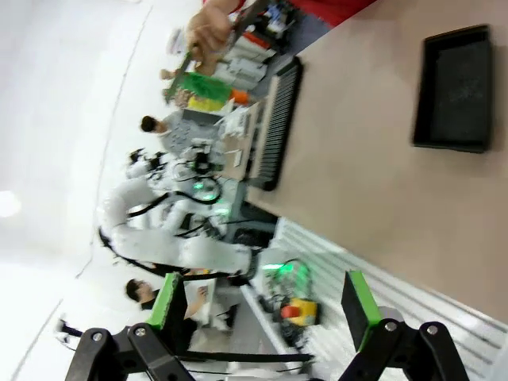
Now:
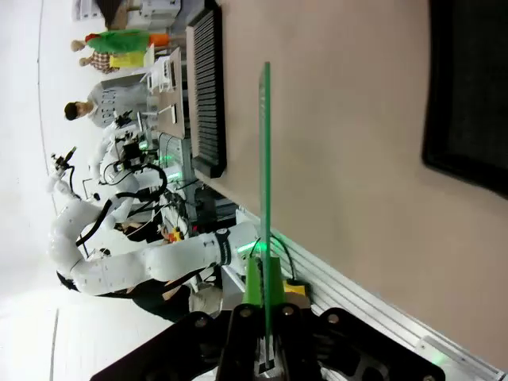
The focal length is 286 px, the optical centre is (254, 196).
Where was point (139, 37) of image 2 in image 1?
[222, 88]
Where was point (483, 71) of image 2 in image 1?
[450, 90]
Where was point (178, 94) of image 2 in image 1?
[248, 141]
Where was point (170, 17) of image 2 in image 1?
[253, 80]
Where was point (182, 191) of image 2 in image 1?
[224, 226]
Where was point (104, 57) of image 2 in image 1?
[185, 96]
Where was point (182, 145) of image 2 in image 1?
[238, 186]
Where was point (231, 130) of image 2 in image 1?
[289, 156]
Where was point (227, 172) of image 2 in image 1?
[277, 191]
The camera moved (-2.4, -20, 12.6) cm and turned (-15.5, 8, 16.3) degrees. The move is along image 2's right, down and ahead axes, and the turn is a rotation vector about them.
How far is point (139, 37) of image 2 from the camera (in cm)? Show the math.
Match in image 1: (222, 88)
Lens distortion: too large to triangulate
Depth ≈ 334.7 cm
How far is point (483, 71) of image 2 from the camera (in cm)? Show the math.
Match in image 1: (450, 90)
Lens distortion: too large to triangulate
Depth ≈ 17.3 cm
